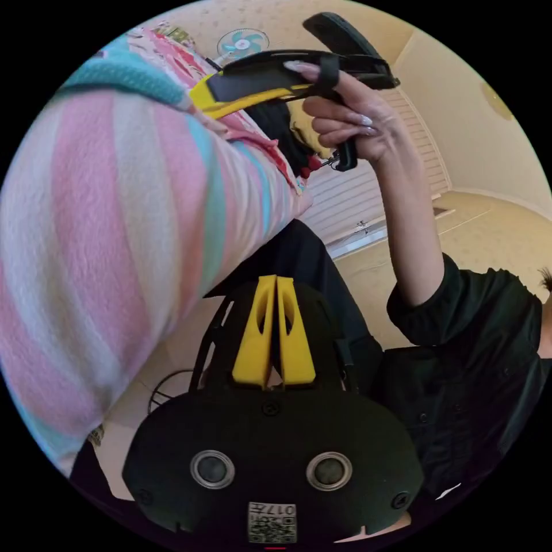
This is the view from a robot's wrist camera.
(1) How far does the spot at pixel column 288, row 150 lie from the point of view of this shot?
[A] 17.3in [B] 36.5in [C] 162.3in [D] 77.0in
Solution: [A] 17.3in
